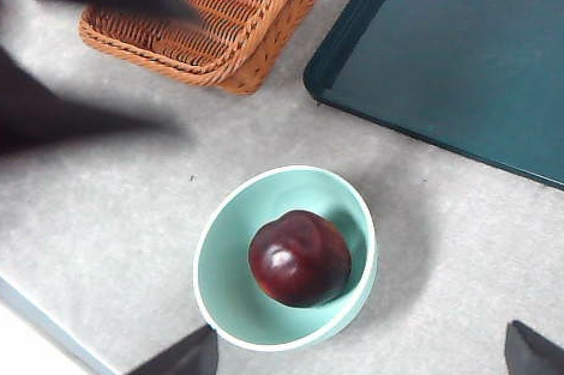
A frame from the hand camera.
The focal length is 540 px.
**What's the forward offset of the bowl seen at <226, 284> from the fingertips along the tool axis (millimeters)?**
195mm

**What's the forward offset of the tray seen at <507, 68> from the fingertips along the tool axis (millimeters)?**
303mm

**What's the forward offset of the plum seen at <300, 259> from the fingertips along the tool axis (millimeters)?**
171mm

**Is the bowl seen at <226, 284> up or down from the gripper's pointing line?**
down

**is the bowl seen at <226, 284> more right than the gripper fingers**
nope

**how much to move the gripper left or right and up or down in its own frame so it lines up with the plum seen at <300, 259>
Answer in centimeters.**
3.5cm left and 6.5cm down

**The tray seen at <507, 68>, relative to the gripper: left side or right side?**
right

